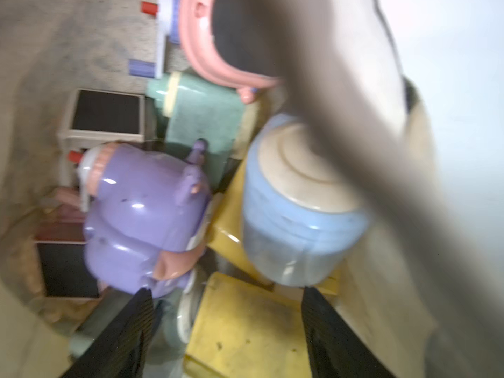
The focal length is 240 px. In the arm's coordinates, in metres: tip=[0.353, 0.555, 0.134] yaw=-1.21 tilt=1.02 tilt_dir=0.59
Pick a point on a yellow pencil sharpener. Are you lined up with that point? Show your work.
Yellow pencil sharpener: pixel (243, 332)
Where the gripper would land if lowered straight down: (267, 304)
Offset right in the picture ≈ -0.015 m
Offset up in the picture ≈ -0.016 m
Picture right, in the arm's axes = (cos(yaw), sin(yaw)) = (cos(-1.21), sin(-1.21)) = (0.353, -0.936)
Picture up, in the arm's axes = (-sin(yaw), cos(yaw)) = (0.936, 0.353)
Move = offset right × picture right + offset up × picture up = -0.015 × (0.353, -0.936) + (-0.016) × (0.936, 0.353) = (-0.020, 0.008) m
Target = tip + move = (0.353, 0.555) + (-0.020, 0.008) = (0.333, 0.563) m
Length of the move = √((-0.020)² + 0.008²) = 0.022 m
Lined up (within 0.02 m)? 0.022 ≥ 0.02, so no
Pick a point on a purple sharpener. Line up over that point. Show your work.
Purple sharpener: pixel (145, 212)
Where the gripper would land if lowered straight down: (267, 304)
Offset right in the picture ≈ -0.049 m
Offset up in the picture ≈ 0.040 m
Picture right, in the arm's axes = (cos(yaw), sin(yaw)) = (cos(-1.21), sin(-1.21)) = (0.353, -0.936)
Picture up, in the arm's axes = (-sin(yaw), cos(yaw)) = (0.936, 0.353)
Move = offset right × picture right + offset up × picture up = -0.049 × (0.353, -0.936) + 0.040 × (0.936, 0.353) = (0.020, 0.060) m
Target = tip + move = (0.353, 0.555) + (0.020, 0.060) = (0.373, 0.615) m
Length of the move = √(0.020² + 0.060²) = 0.063 m
Lined up before the move (within 0.02 m)? 0.063 ≥ 0.02, so no
